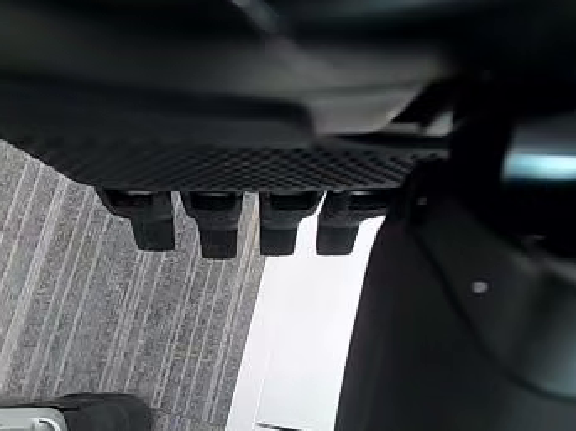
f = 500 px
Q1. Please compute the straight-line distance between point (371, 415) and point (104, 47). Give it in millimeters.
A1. 49 mm.

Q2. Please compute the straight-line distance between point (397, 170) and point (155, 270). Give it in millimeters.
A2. 607 mm.

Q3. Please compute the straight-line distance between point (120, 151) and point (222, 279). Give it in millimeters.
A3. 621 mm.

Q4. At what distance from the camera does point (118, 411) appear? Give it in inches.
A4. 21.7 in.

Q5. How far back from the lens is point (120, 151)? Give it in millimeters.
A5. 75 mm.

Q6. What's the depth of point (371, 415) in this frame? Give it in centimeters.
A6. 5.8 cm.

